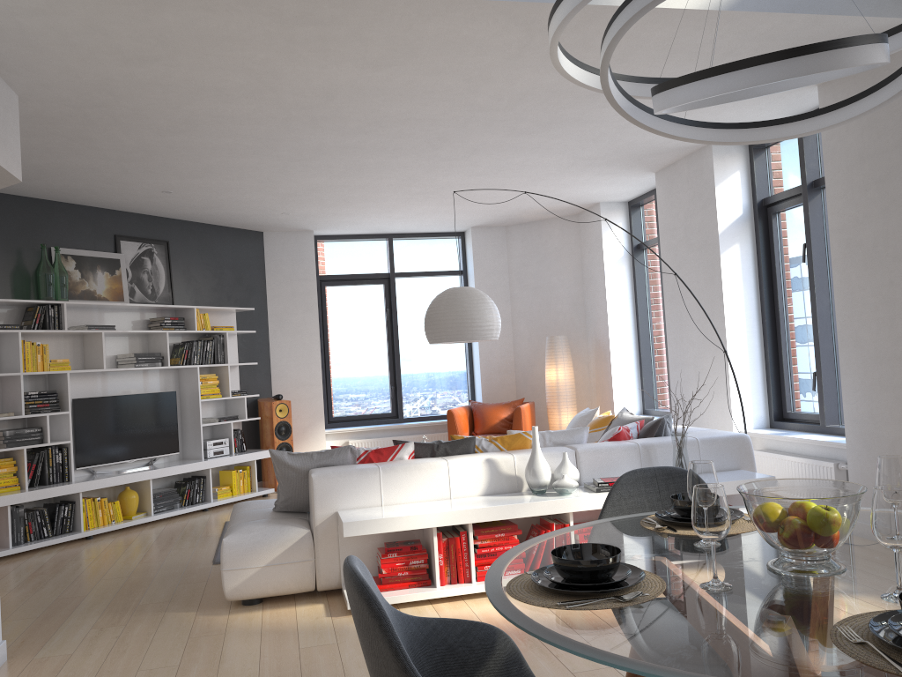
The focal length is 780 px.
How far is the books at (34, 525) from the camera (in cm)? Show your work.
Opposite edges: (34, 509), (34, 541)
Actual size ≈ 26.6 cm
Size in pixels = 541 - 509 = 32 px
Distance = focal length * actual size / size in pixels = 780 * 26.6 / 32 = 648.4 cm
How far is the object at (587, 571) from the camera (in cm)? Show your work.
Opposite edges: (530, 575), (644, 575)
Actual size ≈ 26.0 cm
Size in pixels = 644 - 530 = 114 px
Distance = focal length * actual size / size in pixels = 780 * 26.0 / 114 = 177.9 cm
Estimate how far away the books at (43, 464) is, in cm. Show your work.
Opposite edges: (42, 448), (43, 485)
Actual size ≈ 31.8 cm
Size in pixels = sqrt((43 - 42)^2 + (485 - 448)^2) = 37 px
Distance = focal length * actual size / size in pixels = 780 * 31.8 / 37 = 670.4 cm
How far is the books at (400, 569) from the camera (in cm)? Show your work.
Opposite edges: (378, 571), (428, 568)
Actual size ≈ 28.4 cm
Size in pixels = sqrt((428 - 378)^2 + (571 - 568)^2) = 50 px
Distance = focal length * actual size / size in pixels = 780 * 28.4 / 50 = 443.0 cm
